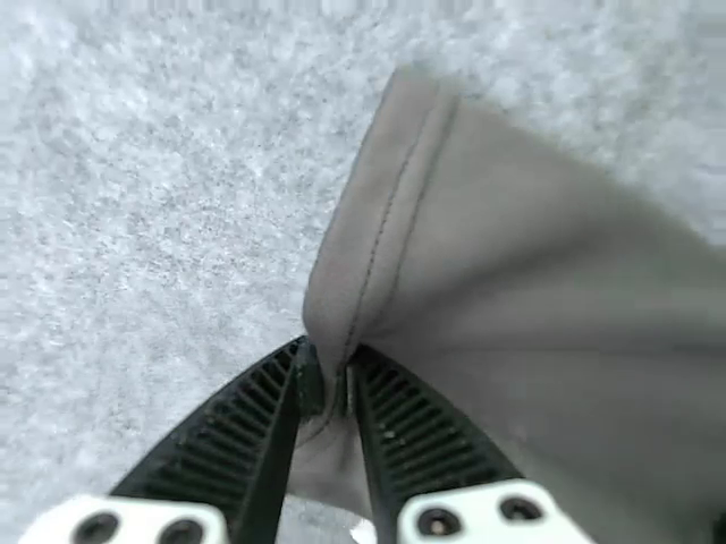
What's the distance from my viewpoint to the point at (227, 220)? 0.15 meters.
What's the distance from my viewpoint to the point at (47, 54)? 0.13 meters.
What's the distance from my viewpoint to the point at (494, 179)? 0.14 meters.
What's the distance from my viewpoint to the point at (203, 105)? 0.14 meters.
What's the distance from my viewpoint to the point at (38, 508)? 0.20 meters.
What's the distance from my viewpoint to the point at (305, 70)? 0.14 meters.
